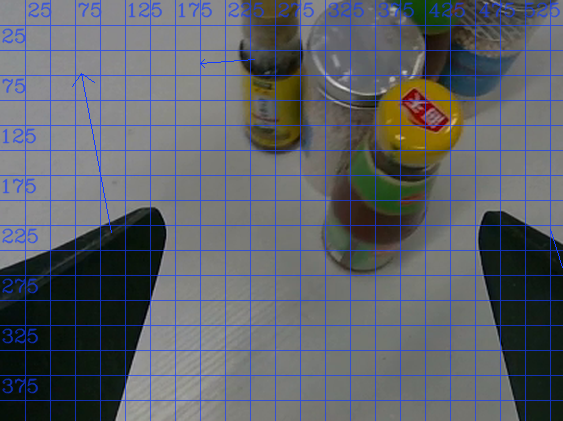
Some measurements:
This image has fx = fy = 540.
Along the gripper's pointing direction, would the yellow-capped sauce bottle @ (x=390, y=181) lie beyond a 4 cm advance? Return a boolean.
true
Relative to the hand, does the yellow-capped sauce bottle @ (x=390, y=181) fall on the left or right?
right
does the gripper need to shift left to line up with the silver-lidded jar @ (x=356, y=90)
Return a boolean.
false
